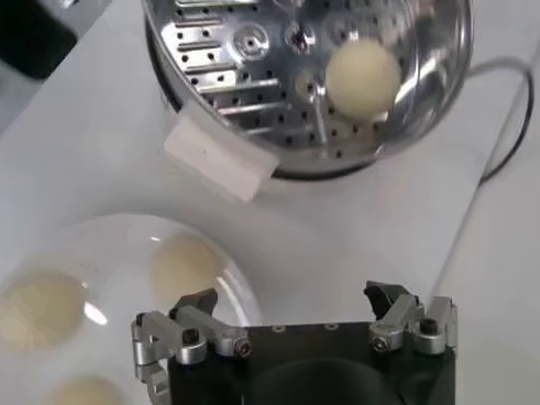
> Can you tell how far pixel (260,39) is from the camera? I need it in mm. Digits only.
358
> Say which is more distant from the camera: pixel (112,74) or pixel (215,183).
pixel (112,74)
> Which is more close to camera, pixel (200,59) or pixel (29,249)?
pixel (200,59)
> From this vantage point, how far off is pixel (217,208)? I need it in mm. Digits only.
477
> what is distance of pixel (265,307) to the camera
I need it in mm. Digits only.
477
